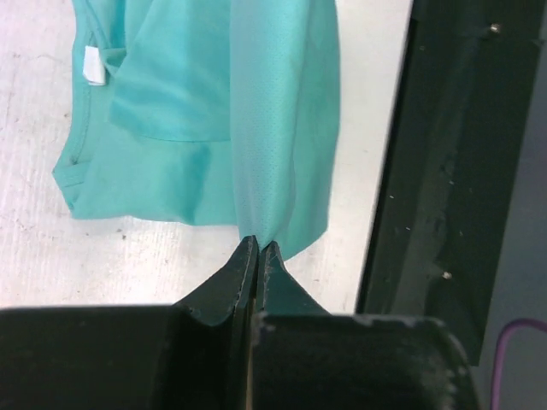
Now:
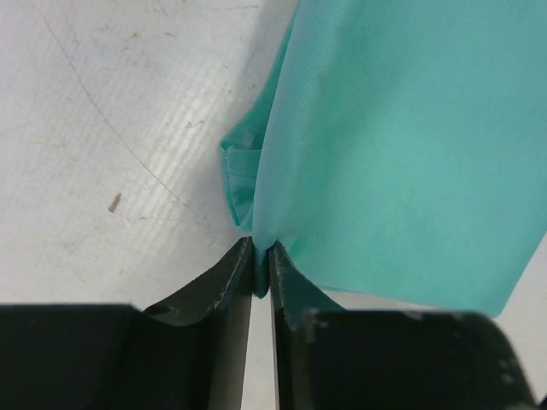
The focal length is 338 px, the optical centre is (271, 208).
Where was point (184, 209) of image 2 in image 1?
out of view
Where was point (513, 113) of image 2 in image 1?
[206, 77]
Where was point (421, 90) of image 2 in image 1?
[131, 84]
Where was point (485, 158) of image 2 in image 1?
[202, 113]
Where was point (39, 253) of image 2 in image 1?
out of view
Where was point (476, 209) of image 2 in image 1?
[213, 150]
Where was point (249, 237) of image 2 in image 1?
on the gripper
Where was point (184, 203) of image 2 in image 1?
out of view
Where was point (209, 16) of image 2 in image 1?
out of view
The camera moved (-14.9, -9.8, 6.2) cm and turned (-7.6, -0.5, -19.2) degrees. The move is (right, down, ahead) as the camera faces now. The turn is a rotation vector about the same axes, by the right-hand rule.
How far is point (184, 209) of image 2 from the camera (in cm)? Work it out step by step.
In image 1: out of view, so can't triangulate
Estimated depth ≈ 19.6 cm
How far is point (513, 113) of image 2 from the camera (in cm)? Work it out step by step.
In image 1: (206, 77)
Lens distortion: small
Without the rotation = (206, 77) rotated by (7.6, 0.5, 19.2) degrees = (262, 8)
Disparity in x = 262 - 513 = -251 px
Pixels from centre = 262 - 271 = -9 px
Depth = (focal length · move right - pixels from centre · move ahead) / disparity = (338 · (-14.9) - (-9) · 6.2) / (-251) = (-5036.2 - (-55.8)) / (-251) = -4980.4 / (-251) = 19.8 cm
